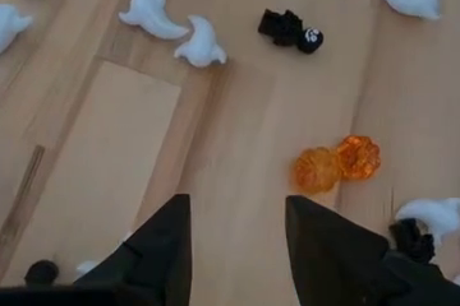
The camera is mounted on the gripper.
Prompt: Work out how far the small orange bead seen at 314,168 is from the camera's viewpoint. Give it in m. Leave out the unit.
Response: 0.203

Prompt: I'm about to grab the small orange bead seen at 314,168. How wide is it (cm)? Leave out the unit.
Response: 2.4

